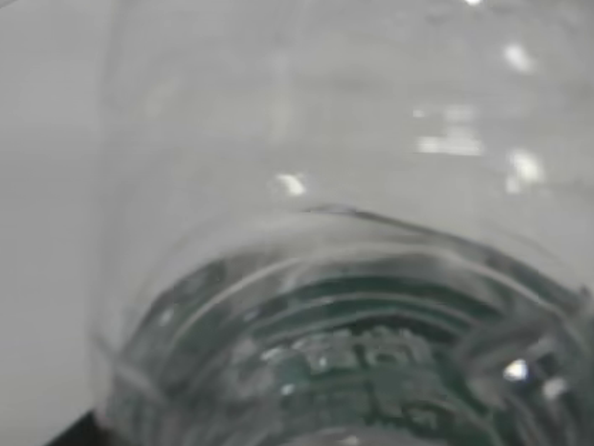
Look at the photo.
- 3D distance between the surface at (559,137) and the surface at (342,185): 10.8 cm
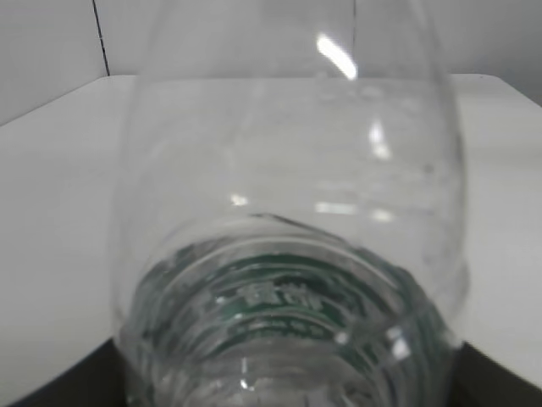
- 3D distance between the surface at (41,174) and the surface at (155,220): 14.2 cm
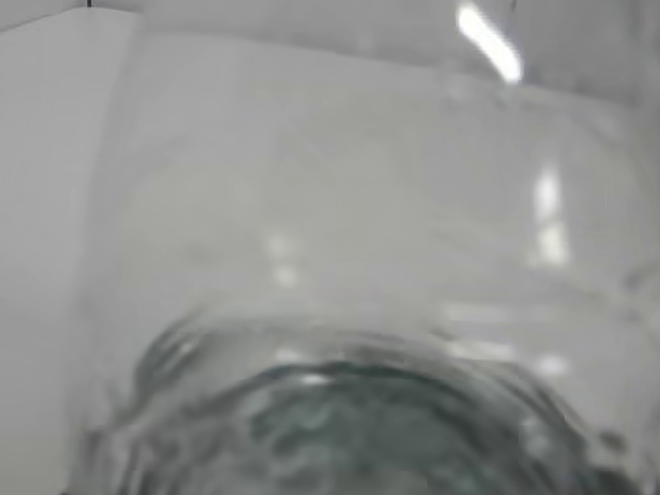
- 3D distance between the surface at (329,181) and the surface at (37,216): 14.3 cm
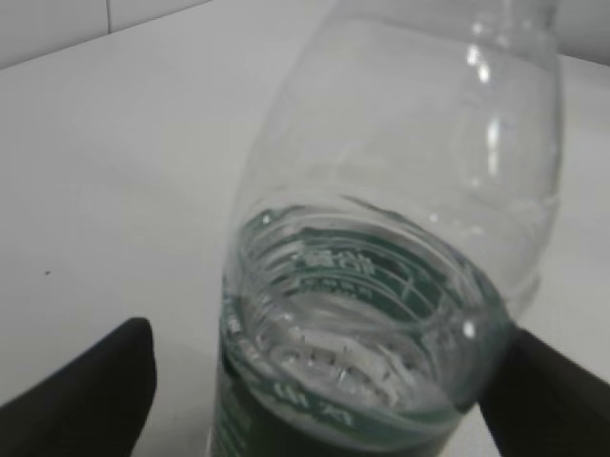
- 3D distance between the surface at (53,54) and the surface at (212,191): 23.1 cm
